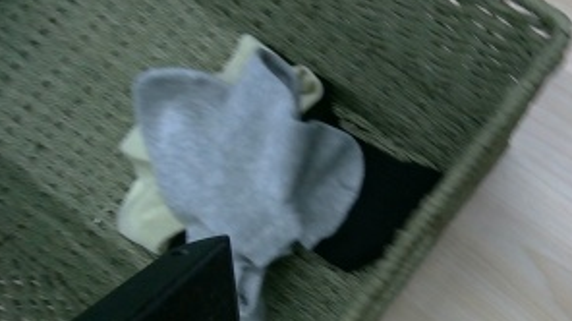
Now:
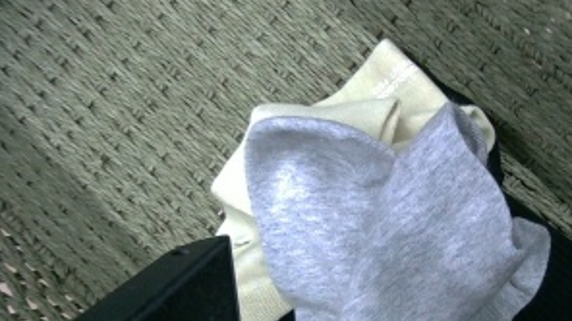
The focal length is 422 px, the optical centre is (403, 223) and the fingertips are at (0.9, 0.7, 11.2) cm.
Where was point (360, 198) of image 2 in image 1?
[221, 129]
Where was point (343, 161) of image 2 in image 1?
[205, 103]
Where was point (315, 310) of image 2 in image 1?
[200, 223]
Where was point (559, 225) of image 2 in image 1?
[386, 152]
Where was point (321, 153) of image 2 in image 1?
[191, 101]
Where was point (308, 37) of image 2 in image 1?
[197, 42]
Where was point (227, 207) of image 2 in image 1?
[134, 163]
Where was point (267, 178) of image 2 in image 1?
[154, 122]
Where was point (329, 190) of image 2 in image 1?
[199, 125]
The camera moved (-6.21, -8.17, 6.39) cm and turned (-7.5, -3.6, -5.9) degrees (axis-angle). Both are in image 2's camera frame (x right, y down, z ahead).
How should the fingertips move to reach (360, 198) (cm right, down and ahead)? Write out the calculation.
In image 1: (221, 129)
Lens distortion: small
Corrected for the turn = (221, 129) rotated by (7.5, 3.6, 5.9) degrees = (258, 55)
Parallax in y = 55 - 198 = -143 px
Pixels from centre = 55 - 223 = -168 px
Depth = (focal length * move down - pixels from centre * move ahead) / parallax = (422 * (-8.17) - (-168) * 6.39) / (-143) = (-3447.74 - (-1073.52)) / (-143) = -2374.22 / (-143) = 16.6 cm
Right of the camera = (x - centre x) * depth / focal length = (360 - 403) * 16.6 / 422 = -1.7 cm
Down from the camera = (y - centre y) * depth / focal length = (198 - 223) * 16.6 / 422 = -1.0 cm
From the fingertips = (right, down, depth) - fingertips = (-1.7, -1.0, 16.6) - (0.9, 0.7, 11.2) = (-2.6, -1.7, 5.4) cm
Between the fingers? no
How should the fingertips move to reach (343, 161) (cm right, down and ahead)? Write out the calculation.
In image 1: (205, 103)
Lens distortion: small
Corrected for the turn = (205, 103) rotated by (7.5, 3.6, 5.9) degrees = (244, 26)
Parallax in y = 26 - 161 = -135 px
Pixels from centre = 26 - 223 = -197 px
Depth = (focal length * move down - pixels from centre * move ahead) / parallax = (422 * (-8.17) - (-197) * 6.39) / (-135) = (-3447.74 - (-1258.83)) / (-135) = -2188.91 / (-135) = 16.2 cm
Right of the camera = (x - centre x) * depth / focal length = (343 - 403) * 16.2 / 422 = -2.3 cm
Down from the camera = (y - centre y) * depth / focal length = (161 - 223) * 16.2 / 422 = -2.4 cm
From the fingertips = (right, down, depth) - fingertips = (-2.3, -2.4, 16.2) - (0.9, 0.7, 11.2) = (-3.2, -3.1, 5.0) cm
Between the fingers? no
